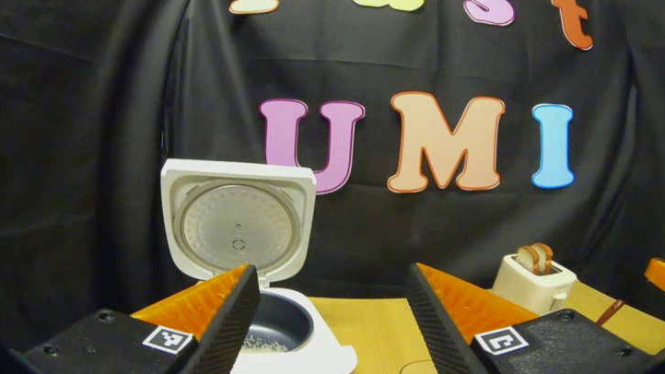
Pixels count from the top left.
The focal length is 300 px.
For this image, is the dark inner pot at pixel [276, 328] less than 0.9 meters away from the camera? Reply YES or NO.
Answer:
YES.
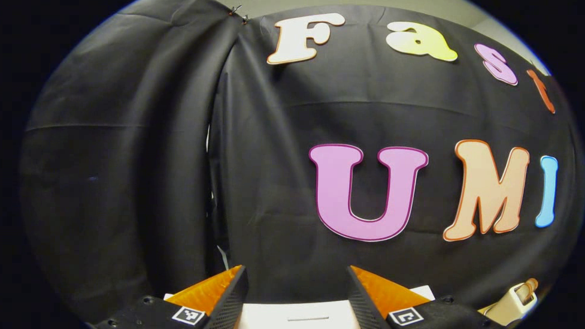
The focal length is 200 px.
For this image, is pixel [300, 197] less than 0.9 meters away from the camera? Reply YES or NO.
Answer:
YES.
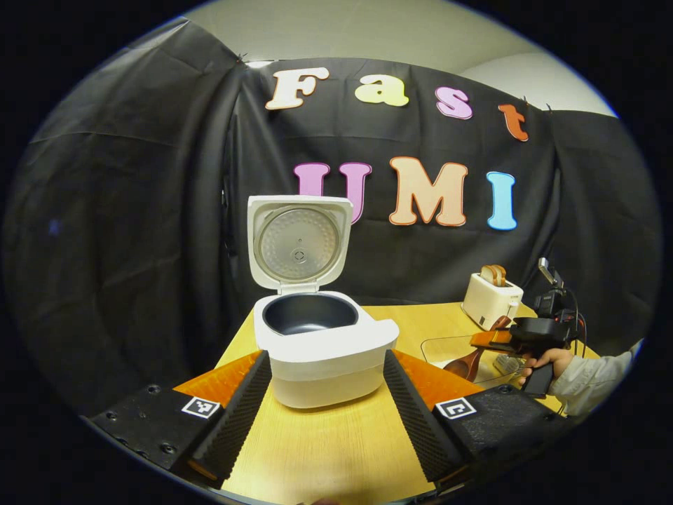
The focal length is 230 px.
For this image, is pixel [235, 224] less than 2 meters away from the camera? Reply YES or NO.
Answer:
YES.
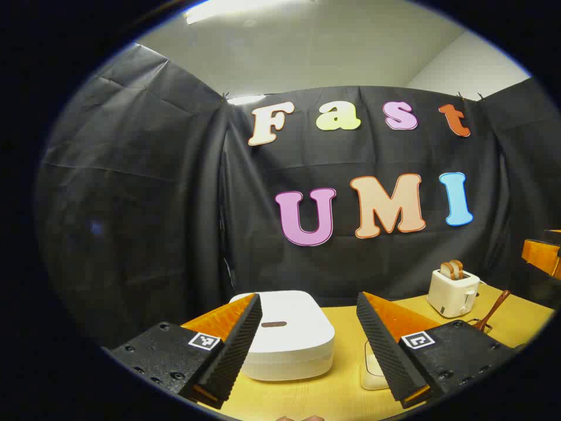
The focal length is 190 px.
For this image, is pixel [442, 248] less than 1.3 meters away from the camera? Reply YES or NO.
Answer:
YES.
